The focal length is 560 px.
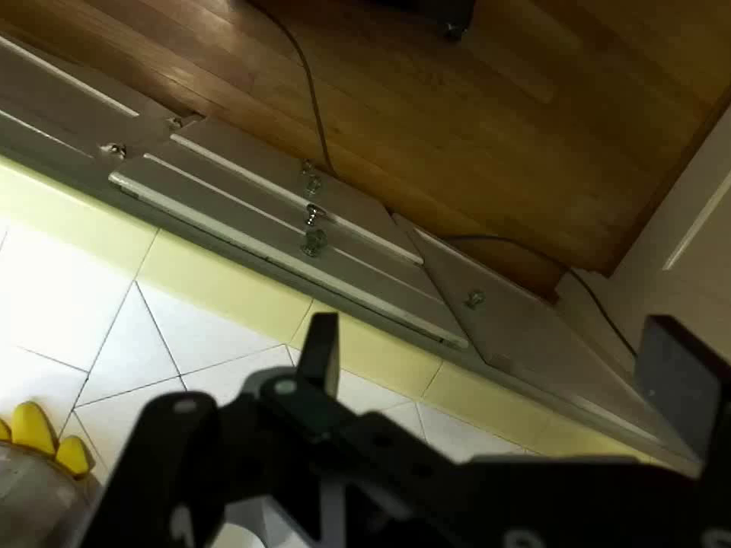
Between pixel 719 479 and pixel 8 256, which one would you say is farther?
pixel 8 256

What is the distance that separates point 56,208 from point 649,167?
145.8 cm

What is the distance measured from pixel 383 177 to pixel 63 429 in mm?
1006

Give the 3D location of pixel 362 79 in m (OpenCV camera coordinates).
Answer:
(-0.006, -0.465, 1.337)

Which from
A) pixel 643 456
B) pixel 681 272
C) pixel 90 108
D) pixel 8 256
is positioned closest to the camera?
pixel 8 256

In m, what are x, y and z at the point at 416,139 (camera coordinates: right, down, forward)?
(0.127, -0.337, 1.397)

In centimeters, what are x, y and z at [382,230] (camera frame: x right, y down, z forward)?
(3.3, -8.2, 106.0)

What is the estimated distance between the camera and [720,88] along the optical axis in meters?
1.434

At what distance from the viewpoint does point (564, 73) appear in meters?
1.385

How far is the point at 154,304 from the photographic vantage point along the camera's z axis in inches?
20.76

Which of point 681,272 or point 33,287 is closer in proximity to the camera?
point 33,287

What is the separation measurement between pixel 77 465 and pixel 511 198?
1203 millimetres

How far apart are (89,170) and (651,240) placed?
141.9 centimetres

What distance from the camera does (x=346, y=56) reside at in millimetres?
1318

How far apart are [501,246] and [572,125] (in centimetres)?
35.9

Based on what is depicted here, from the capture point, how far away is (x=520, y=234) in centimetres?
151.4

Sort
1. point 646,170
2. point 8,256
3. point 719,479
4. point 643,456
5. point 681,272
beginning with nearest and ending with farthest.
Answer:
1. point 719,479
2. point 8,256
3. point 643,456
4. point 681,272
5. point 646,170

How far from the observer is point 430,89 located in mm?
1362

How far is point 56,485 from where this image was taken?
53.3 centimetres

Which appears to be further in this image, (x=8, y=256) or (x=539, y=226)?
(x=539, y=226)

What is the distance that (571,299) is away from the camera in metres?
1.541

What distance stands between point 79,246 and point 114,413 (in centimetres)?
17.6

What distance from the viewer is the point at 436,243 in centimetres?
137.2
